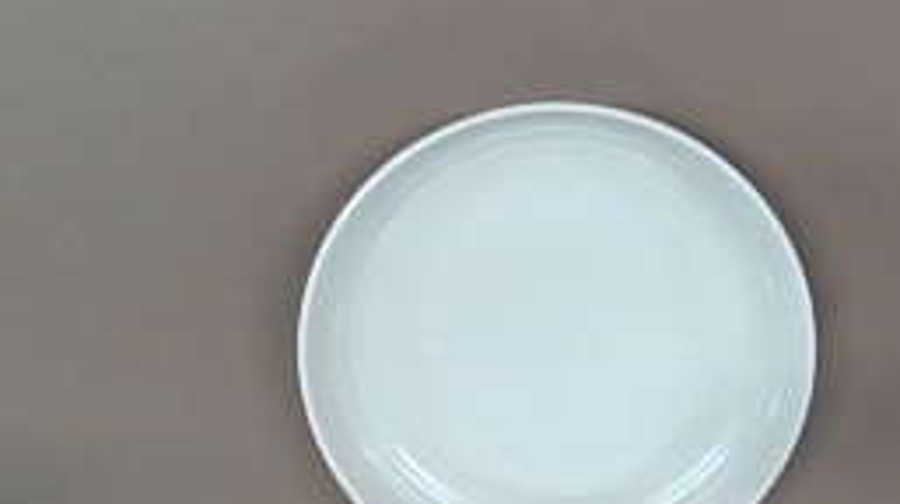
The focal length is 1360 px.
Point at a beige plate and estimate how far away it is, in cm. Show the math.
Location: (555, 351)
Edges: (299, 350), (817, 350)
Size in pixels = 817 - 299 = 518 px
Actual size ≈ 20.0 cm
Distance = focal length * actual size / size in pixels = 1360 * 20.0 / 518 = 52.5 cm
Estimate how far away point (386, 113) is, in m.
0.512
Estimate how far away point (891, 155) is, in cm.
52.2
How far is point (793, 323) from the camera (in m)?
0.526
